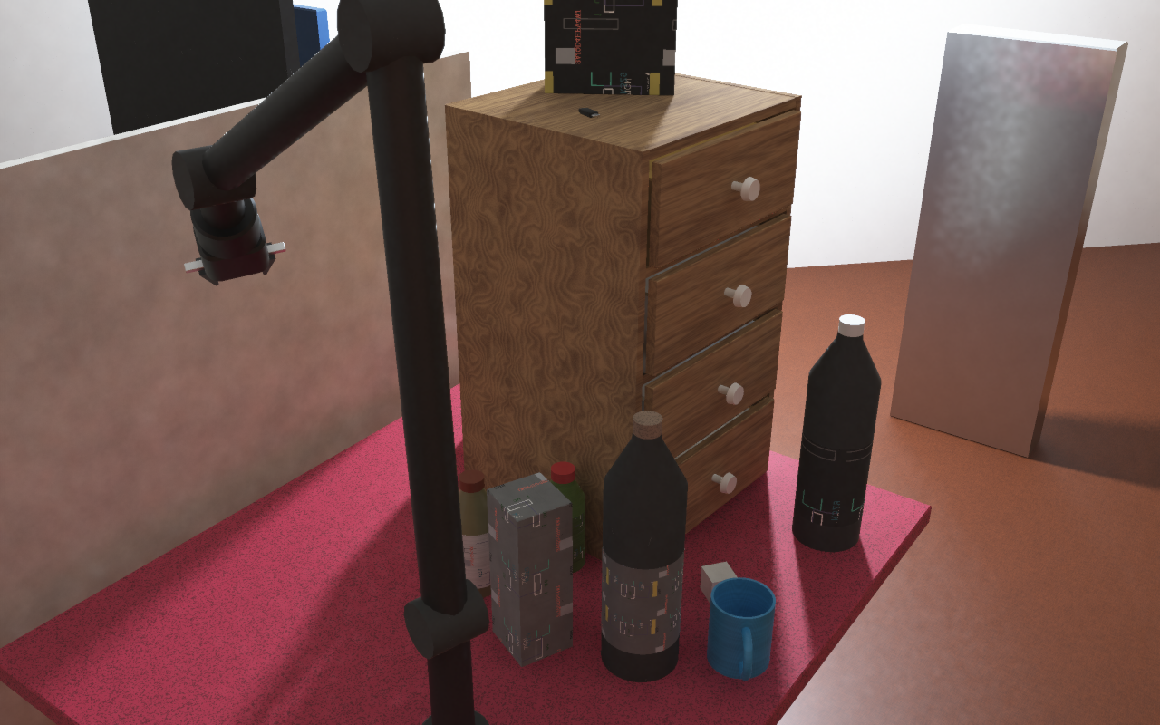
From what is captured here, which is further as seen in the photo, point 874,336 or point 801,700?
point 874,336

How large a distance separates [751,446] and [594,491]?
261 mm

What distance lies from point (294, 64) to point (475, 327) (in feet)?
3.003

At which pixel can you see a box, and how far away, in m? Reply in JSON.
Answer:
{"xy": [531, 567], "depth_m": 1.184}

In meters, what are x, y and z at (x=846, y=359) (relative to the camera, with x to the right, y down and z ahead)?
(0.320, -0.004, 1.324)

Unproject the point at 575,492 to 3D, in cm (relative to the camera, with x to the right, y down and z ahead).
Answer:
(-0.5, 15.9, 135.0)

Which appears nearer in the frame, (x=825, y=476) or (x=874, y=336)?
(x=825, y=476)

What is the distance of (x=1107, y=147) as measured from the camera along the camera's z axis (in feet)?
14.047

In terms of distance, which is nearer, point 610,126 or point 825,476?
point 610,126

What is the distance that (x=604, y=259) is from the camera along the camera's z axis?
4.020 feet

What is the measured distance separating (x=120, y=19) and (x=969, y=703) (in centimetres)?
223.1

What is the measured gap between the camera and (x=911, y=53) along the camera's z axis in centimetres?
396.7

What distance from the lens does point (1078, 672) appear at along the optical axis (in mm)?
2298

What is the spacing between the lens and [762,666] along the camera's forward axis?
1226mm

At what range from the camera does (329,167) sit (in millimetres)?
1550

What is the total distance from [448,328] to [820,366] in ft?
2.404

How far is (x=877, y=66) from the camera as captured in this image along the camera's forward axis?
3.966 m

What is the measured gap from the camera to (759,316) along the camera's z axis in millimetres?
1498
